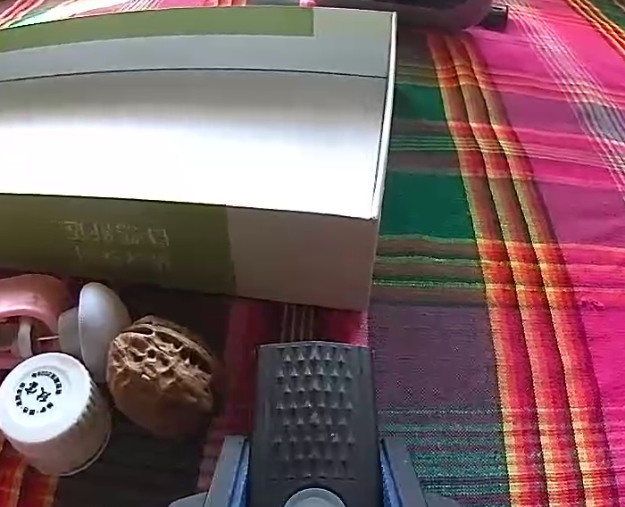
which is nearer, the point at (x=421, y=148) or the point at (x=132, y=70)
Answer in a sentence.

The nearer one is the point at (x=421, y=148).

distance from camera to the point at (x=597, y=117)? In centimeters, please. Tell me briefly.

Close to 24.6 cm.

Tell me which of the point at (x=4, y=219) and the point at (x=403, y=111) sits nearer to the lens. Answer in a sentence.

The point at (x=4, y=219) is nearer the lens.

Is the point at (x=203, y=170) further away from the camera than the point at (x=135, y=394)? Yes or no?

yes

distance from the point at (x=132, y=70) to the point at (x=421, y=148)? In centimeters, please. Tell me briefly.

Approximately 15.6 cm.

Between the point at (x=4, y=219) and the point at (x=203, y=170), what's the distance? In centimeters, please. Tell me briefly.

Just about 7.9 cm.

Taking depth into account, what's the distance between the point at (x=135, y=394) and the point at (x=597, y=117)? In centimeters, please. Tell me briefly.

Looks like 24.7 cm.

